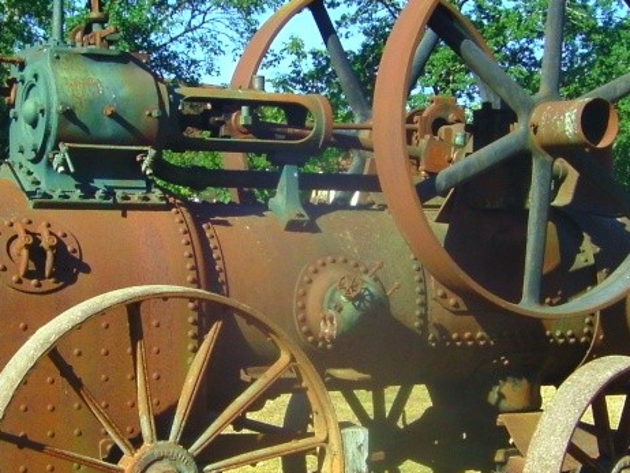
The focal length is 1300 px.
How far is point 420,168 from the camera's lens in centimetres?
566

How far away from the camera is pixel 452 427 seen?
6193 millimetres

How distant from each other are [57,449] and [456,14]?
2.54 metres

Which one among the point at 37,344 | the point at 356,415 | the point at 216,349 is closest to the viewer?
the point at 37,344

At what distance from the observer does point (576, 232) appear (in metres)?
5.98

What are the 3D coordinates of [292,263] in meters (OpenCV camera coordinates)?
(-0.09, 0.11, 5.18)

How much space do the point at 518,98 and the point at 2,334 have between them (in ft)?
7.34

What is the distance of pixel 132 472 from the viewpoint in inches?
173

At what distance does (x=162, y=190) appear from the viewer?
5.20m

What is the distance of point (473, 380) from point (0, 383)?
2500 mm

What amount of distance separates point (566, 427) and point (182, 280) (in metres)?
1.64

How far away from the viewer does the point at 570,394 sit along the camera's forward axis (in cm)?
533

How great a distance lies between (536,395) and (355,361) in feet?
3.70

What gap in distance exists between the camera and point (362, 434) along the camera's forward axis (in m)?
4.88

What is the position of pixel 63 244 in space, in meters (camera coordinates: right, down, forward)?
(-0.91, 0.03, 4.66)

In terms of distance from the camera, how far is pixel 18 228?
456 cm

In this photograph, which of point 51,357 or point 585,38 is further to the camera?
point 585,38

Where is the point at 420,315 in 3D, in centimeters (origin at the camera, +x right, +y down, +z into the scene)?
(44, 33, 545)

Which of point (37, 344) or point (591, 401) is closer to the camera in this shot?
point (37, 344)

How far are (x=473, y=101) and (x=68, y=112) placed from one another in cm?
1720

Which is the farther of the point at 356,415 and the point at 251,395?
the point at 356,415

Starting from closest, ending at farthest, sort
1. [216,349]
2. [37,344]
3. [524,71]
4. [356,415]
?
[37,344]
[216,349]
[356,415]
[524,71]

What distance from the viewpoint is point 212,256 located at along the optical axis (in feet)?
16.5
